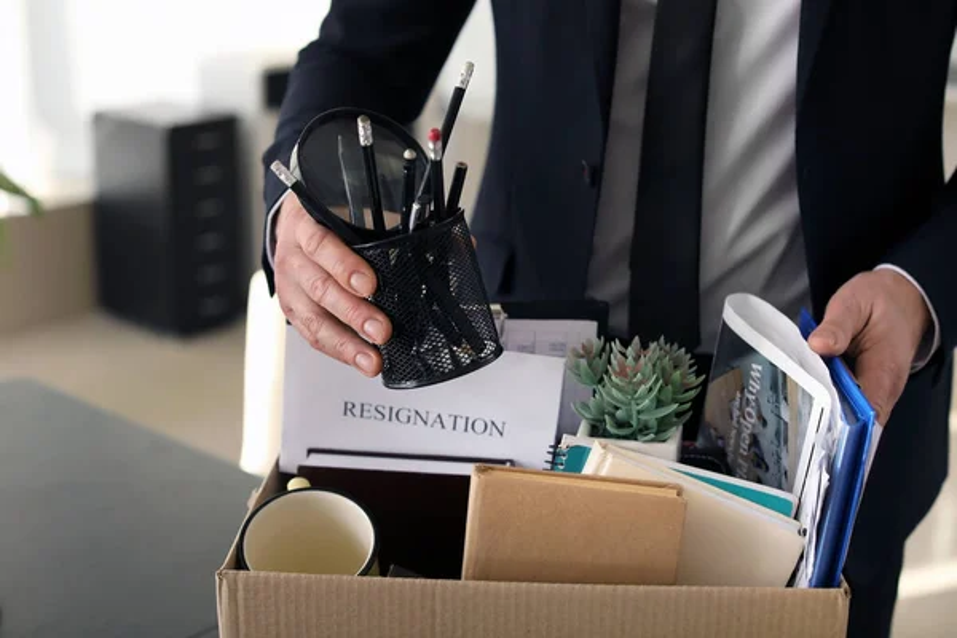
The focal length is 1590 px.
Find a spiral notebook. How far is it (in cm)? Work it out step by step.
Pixel: (740, 488)
Opposite edges: (552, 447), (795, 501)
Apparent size = √((795 - 552)² + (501 - 447)²) = 249 px
Real size ≈ 17.6 cm
Depth = focal length · real size / apparent size = 1590 · 17.6 / 249 = 112.4 cm
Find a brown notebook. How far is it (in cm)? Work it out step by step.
Pixel: (571, 528)
Opposite edges: (468, 523), (680, 535)
Apparent size = √((680 - 468)² + (535 - 523)²) = 212 px
Real size ≈ 13.6 cm
Depth = focal length · real size / apparent size = 1590 · 13.6 / 212 = 102.0 cm
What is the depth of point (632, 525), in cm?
101.6
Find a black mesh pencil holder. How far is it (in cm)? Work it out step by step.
Pixel: (433, 305)
Opposite edges: (421, 228), (441, 382)
Apparent size = √((441 - 421)² + (382 - 228)²) = 155 px
Real size ≈ 10.6 cm
Depth = focal length · real size / apparent size = 1590 · 10.6 / 155 = 108.7 cm
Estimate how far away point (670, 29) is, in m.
1.367
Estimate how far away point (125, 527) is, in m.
1.414
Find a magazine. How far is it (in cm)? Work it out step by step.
Pixel: (782, 421)
Opposite edges: (731, 297), (833, 584)
Apparent size = √((833 - 731)² + (584 - 297)²) = 305 px
Real size ≈ 22.0 cm
Depth = focal length · real size / apparent size = 1590 · 22.0 / 305 = 114.7 cm
